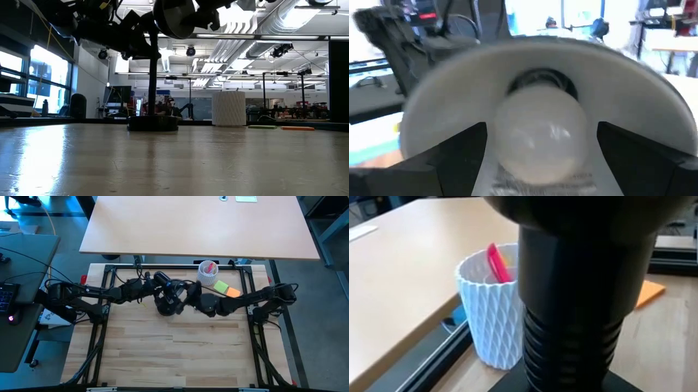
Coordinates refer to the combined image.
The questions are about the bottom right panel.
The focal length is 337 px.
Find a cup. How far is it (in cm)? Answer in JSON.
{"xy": [490, 311], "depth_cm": 36.5}
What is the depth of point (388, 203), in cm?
320.2
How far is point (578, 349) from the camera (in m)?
0.074
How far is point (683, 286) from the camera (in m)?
0.522
